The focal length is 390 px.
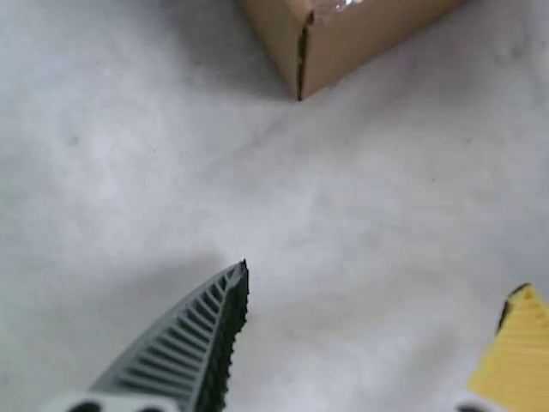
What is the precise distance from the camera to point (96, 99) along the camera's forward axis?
0.512 feet

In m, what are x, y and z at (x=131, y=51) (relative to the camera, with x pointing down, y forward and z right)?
(-0.063, 0.158, -0.059)

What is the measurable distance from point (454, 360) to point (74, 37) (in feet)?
0.649

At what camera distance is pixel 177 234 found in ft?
0.494

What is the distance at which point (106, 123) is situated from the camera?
0.509ft

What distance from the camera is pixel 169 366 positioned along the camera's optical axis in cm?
8.4

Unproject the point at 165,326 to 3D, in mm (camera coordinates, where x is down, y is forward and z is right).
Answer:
(29, 95, -27)

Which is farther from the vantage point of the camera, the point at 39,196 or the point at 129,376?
the point at 39,196

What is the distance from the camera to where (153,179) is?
15.3cm

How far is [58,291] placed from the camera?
0.148 m

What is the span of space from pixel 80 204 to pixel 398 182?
12.5 cm

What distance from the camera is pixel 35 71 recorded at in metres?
0.158

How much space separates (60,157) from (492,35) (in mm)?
180

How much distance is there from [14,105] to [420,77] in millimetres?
164

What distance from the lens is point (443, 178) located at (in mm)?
152

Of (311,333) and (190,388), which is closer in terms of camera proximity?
(190,388)

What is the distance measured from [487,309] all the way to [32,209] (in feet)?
0.592

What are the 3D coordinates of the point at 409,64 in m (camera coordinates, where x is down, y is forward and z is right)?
(-0.057, 0.156, 0.054)

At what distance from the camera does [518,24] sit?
0.517ft

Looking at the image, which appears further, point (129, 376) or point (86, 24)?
point (86, 24)

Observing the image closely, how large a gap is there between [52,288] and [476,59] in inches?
7.44
